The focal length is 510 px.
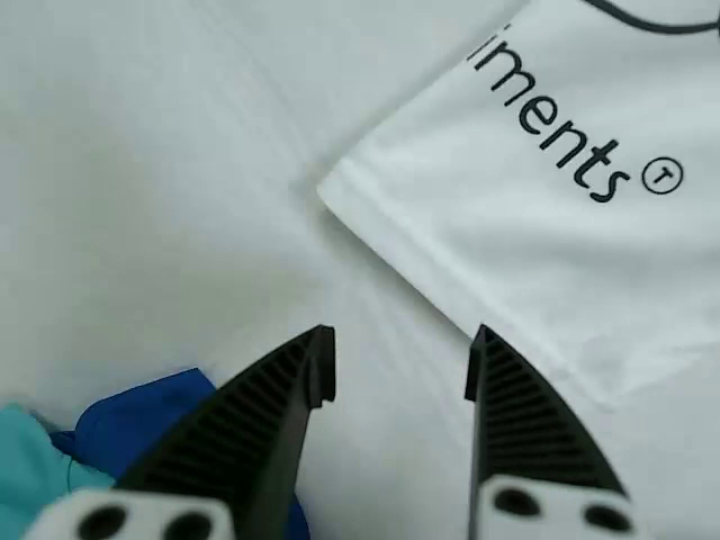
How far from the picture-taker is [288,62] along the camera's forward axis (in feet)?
0.66

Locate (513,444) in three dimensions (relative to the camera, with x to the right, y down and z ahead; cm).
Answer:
(2.7, 3.1, 8.9)

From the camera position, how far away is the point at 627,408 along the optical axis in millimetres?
206

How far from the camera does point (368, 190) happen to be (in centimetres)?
20.6

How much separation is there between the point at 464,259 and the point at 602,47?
88mm

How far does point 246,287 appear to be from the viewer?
23.0 cm

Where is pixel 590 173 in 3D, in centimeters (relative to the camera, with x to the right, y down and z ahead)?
(8.4, -3.5, 18.7)

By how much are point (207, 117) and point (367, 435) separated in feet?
0.52

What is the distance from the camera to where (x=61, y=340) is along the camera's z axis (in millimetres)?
260

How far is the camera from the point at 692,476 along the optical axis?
206mm

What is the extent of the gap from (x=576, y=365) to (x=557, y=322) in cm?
2.0

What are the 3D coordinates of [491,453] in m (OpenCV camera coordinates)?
(0.023, 0.032, 0.088)

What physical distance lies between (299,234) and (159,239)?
0.07 m

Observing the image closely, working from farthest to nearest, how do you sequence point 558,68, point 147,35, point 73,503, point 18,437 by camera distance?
point 18,437
point 147,35
point 558,68
point 73,503

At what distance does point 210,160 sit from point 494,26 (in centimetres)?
12.4

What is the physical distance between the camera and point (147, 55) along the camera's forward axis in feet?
0.70

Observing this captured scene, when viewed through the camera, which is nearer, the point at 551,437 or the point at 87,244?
the point at 551,437

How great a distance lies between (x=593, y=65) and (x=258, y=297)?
161mm

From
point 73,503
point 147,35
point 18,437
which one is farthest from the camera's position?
point 18,437

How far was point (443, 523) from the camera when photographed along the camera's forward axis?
239 millimetres

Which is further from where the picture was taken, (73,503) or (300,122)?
(300,122)

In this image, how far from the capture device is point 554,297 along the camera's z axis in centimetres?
20.1

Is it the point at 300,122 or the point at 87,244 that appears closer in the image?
the point at 300,122
